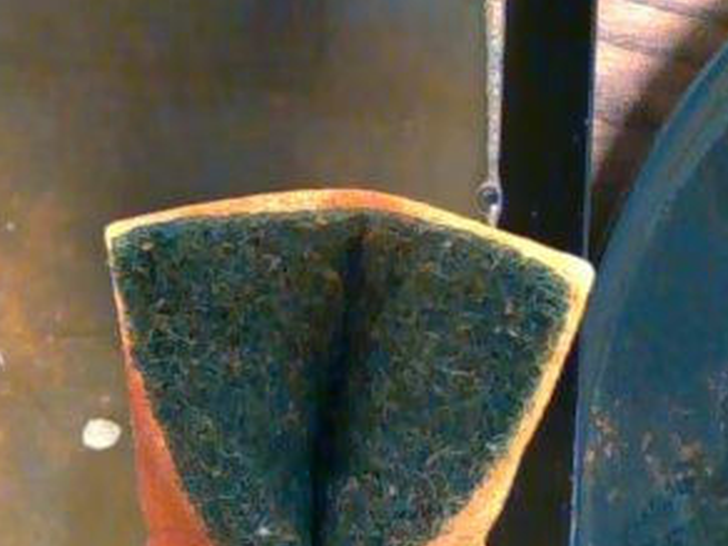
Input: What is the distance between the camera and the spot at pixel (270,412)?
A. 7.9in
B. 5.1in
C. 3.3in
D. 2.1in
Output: C
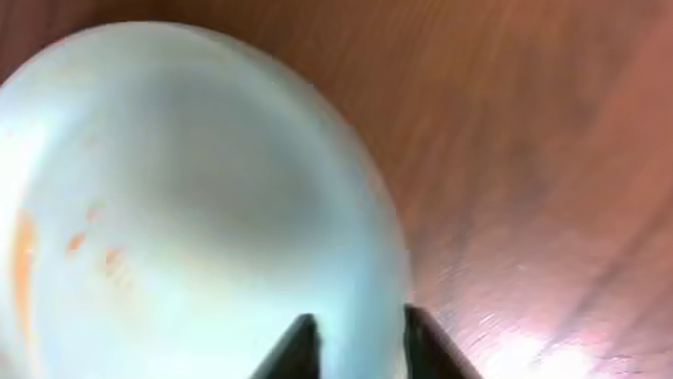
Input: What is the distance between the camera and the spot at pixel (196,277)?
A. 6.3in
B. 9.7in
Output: A
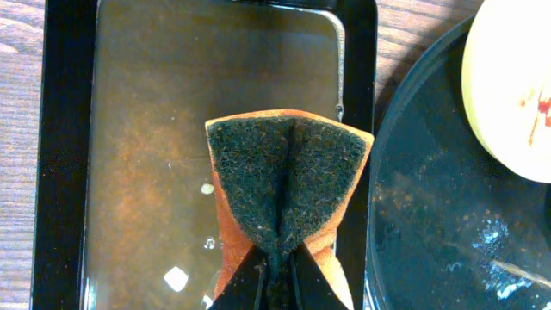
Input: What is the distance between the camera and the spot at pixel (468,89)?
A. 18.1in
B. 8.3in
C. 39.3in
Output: B
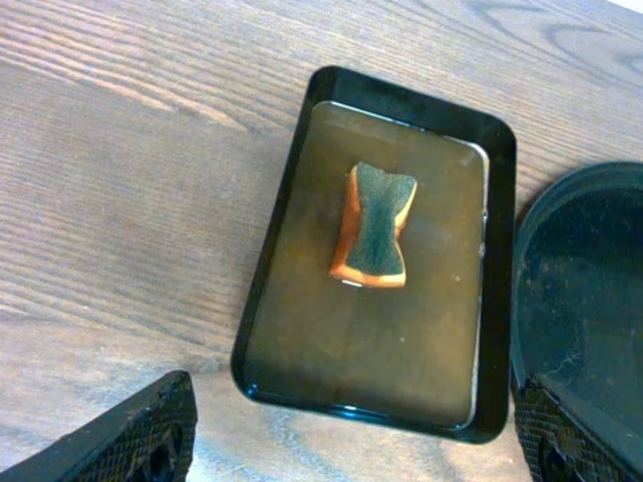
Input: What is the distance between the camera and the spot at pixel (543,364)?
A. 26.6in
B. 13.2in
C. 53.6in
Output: B
